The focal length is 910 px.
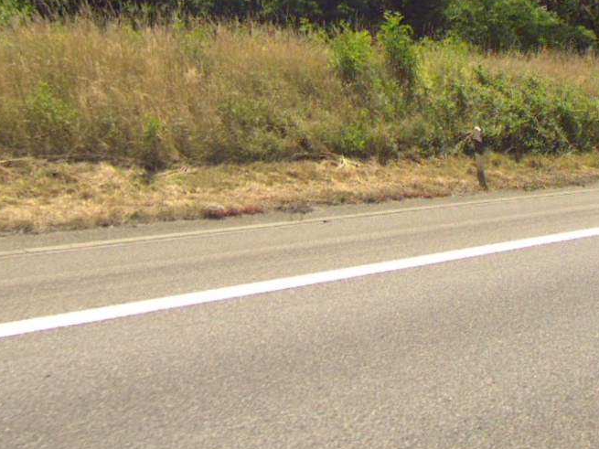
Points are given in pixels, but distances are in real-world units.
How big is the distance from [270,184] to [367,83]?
525cm

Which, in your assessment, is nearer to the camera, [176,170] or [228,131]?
[176,170]

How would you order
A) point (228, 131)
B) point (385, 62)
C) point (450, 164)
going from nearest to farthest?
point (228, 131)
point (450, 164)
point (385, 62)

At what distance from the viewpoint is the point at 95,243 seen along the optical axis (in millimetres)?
9800

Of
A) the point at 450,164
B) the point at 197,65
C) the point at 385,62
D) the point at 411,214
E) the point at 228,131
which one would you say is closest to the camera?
the point at 411,214

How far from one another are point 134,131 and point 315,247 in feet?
17.3

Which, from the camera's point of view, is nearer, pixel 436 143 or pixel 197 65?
pixel 197 65

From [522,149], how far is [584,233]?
8385 millimetres

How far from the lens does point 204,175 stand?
45.3ft

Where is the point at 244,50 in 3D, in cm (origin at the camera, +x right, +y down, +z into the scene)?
(-106, -322, 1724)

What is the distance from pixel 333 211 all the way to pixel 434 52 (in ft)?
34.0

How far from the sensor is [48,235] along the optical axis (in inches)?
395

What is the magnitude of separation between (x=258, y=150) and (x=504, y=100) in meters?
7.18

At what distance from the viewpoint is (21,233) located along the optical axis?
992 cm

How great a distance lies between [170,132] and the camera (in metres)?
14.2

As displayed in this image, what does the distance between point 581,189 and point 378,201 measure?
4884mm

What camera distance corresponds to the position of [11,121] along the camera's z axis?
12666 millimetres

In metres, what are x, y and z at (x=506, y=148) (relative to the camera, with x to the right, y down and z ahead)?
(4.32, -1.55, 19.35)

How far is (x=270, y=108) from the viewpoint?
637 inches

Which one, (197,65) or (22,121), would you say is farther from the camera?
(197,65)

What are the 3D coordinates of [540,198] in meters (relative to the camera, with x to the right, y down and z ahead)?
(3.84, -0.42, 14.89)

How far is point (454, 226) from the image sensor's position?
450 inches

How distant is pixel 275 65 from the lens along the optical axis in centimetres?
1746
